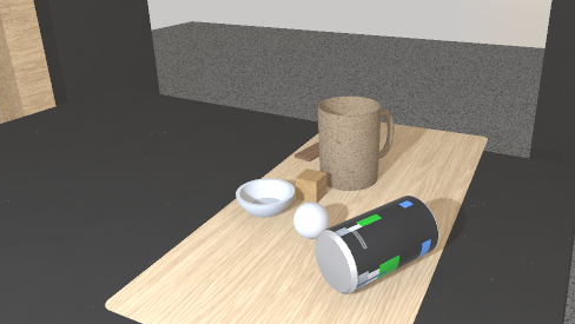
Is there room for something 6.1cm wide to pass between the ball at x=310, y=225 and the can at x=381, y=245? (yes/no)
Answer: No
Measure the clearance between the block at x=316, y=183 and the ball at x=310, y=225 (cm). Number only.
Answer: 5.6
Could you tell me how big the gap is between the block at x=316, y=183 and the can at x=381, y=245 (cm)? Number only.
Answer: 11.9
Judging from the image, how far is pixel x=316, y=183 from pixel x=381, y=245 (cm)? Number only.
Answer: 18.8
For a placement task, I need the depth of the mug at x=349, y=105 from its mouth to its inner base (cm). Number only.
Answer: 10.5
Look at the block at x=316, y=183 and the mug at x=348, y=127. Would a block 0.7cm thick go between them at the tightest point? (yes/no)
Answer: Yes
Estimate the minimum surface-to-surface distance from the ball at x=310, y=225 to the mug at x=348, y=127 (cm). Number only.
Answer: 9.8
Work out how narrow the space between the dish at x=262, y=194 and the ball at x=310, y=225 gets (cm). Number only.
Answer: 3.1
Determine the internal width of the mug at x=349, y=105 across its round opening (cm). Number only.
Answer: 8.5
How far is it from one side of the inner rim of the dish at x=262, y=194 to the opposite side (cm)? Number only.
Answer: 6.7
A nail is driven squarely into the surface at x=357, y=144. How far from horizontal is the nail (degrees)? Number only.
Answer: 1
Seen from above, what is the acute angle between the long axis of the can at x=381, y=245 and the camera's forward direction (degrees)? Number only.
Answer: 58
